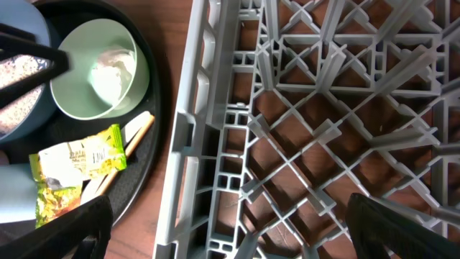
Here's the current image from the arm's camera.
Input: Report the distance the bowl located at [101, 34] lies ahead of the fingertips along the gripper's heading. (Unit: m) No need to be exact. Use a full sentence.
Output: In the gripper's forward direction, the gap from the tips to the bowl located at [101, 34] measures 0.23 meters.
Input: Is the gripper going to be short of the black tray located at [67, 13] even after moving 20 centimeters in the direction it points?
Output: Yes
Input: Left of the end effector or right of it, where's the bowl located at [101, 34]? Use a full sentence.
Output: Relative to the end effector, the bowl located at [101, 34] falls on the left.
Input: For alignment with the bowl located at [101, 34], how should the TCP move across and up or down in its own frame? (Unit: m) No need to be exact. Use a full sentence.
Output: To line the gripper up with the bowl located at [101, 34] in its own frame, it should move 0.16 meters to the left and 0.06 meters up.
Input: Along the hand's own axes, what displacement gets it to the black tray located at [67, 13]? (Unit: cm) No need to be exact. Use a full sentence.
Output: Using the gripper's own axes, the move from the fingertips to the black tray located at [67, 13] is 24 centimeters to the left, 8 centimeters up and 31 centimeters forward.
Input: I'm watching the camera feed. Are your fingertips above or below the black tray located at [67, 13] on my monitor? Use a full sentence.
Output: In the picture, the fingertips are below the black tray located at [67, 13].
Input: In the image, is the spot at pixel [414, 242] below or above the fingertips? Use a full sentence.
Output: In the image, the spot at pixel [414, 242] is below the fingertips.
